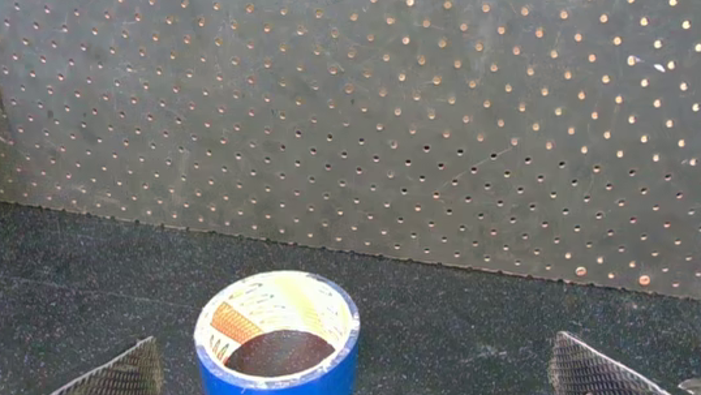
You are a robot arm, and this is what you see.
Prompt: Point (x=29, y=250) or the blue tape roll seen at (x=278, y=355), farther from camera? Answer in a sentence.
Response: Point (x=29, y=250) is further away.

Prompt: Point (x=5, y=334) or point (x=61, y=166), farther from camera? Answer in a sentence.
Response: Point (x=61, y=166) is further away.

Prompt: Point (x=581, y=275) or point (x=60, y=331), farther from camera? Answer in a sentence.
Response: Point (x=581, y=275) is further away.

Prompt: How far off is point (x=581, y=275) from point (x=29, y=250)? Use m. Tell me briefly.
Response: Just about 0.459 m.

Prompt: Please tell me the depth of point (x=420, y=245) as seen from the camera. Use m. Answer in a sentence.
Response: Its depth is about 0.361 m.

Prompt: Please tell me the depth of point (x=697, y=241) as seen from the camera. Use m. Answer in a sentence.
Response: Its depth is about 0.322 m.

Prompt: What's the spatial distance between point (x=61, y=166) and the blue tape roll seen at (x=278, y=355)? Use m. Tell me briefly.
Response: 0.293 m or so.

